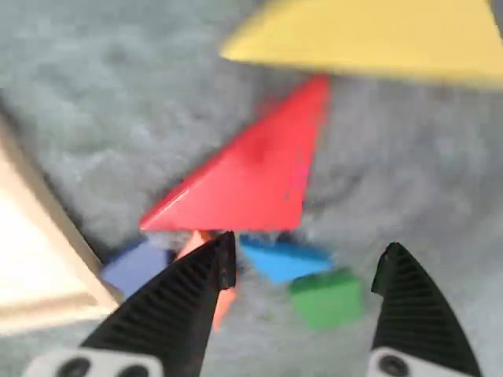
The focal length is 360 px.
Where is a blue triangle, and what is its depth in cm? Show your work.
Pixel: (284, 262)
Endpoints: (248, 258), (327, 270)
Apparent size = sqrt((327 - 248)^2 + (270 - 258)^2) = 80 px
Real size ≈ 3.9 cm
Distance = focal length * real size / apparent size = 360 * 3.9 / 80 = 17.6 cm
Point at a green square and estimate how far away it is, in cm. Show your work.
Pixel: (327, 300)
Endpoints: (293, 306), (361, 294)
Apparent size = sqrt((361 - 293)^2 + (306 - 294)^2) = 69 px
Real size ≈ 3.6 cm
Distance = focal length * real size / apparent size = 360 * 3.6 / 69 = 18.8 cm
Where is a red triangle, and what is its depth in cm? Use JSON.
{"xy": [250, 186], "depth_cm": 14.7}
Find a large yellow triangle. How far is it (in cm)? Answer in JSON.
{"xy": [434, 39], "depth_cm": 10.9}
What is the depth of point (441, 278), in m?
0.190
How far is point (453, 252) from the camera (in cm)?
17.7
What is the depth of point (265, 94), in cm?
12.6
